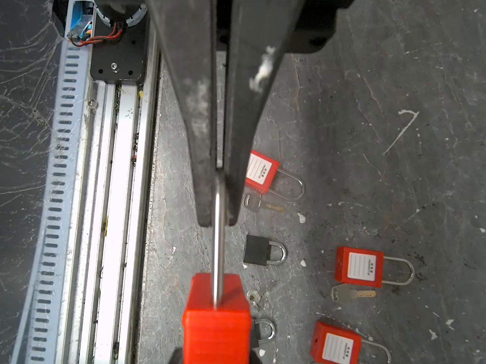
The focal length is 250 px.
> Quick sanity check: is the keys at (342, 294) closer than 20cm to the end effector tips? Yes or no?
no
